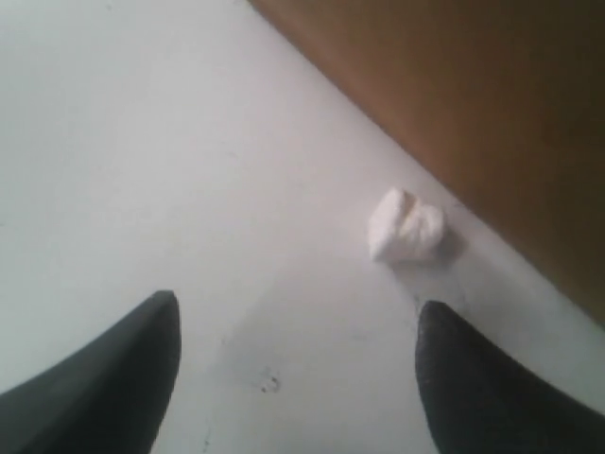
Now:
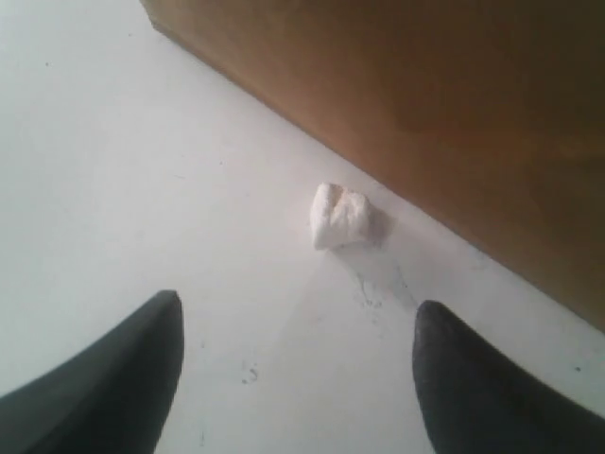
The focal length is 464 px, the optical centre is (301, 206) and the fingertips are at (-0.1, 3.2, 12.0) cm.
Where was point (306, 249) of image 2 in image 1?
[359, 258]
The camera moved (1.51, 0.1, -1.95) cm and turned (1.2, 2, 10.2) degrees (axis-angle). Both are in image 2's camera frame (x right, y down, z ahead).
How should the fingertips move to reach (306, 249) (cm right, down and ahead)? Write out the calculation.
Same point in image 1: (359, 258)
Lens distortion: small
Without the rotation = (359, 258) rotated by (-1.2, -2, -10.2) degrees = (352, 258)
Shift in x = 352 - 306 = 46 px
Pixels from centre = 352 - 301 = 51 px
Depth = (focal length * move right - pixels from centre * move ahead) / shift = (464 * 1.51 - 51 * (-1.95)) / 46 = (700.64 - (-99.45)) / 46 = 800.09 / 46 = 17.4 cm
Right of the camera = (x - centre x) * depth / focal length = (306 - 301) * 17.4 / 464 = 0.2 cm
Down from the camera = (y - centre y) * depth / focal length = (249 - 206) * 17.4 / 464 = 1.6 cm
Offset = (right, down, depth) - fingertips = (0.2, 1.6, 17.4) - (-0.1, 3.2, 12.0) = (0.3, -1.6, 5.4) cm
Would closing now pinch that exact spot? no
